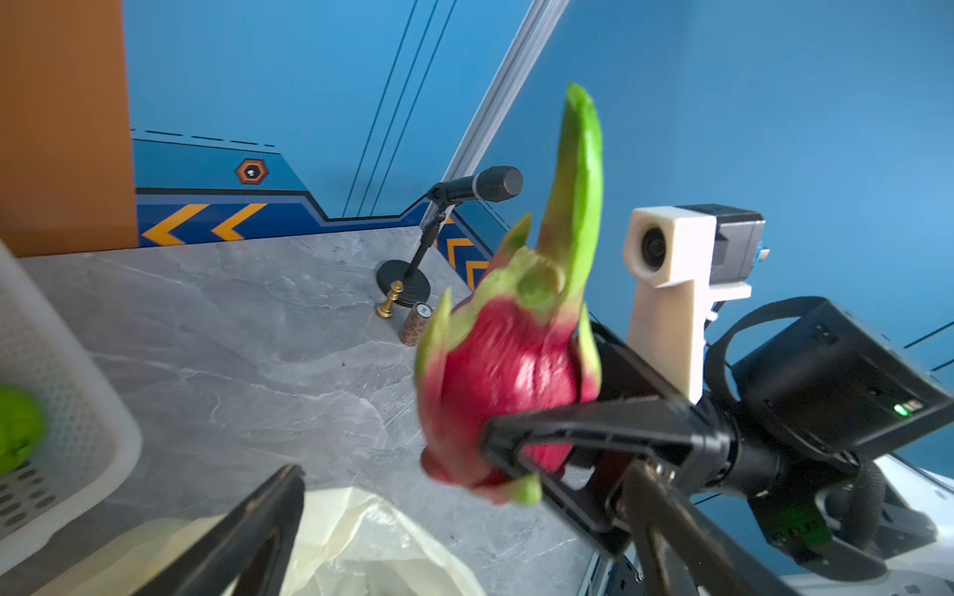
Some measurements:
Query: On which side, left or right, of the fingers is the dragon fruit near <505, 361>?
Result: In this image, the dragon fruit near <505, 361> sits on the gripper's right.
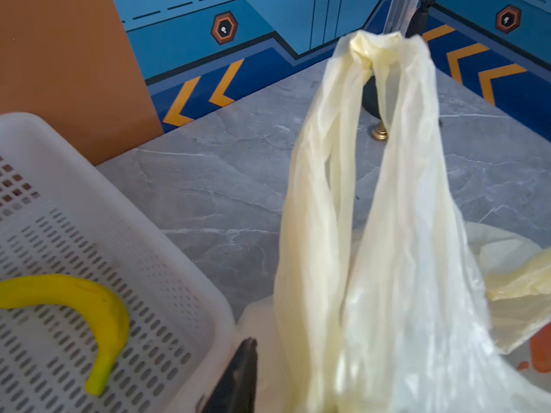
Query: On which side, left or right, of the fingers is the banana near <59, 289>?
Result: In this image, the banana near <59, 289> sits on the gripper's left.
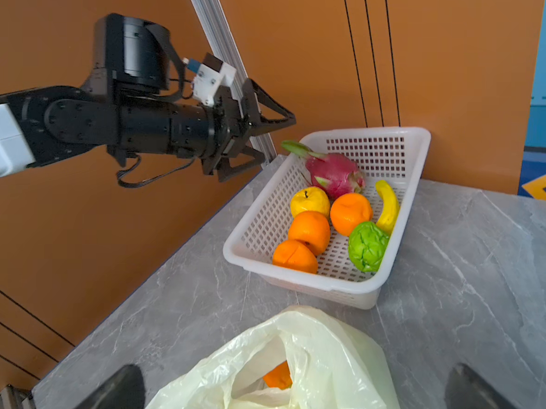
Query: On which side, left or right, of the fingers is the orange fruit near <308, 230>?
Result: In this image, the orange fruit near <308, 230> sits on the gripper's right.
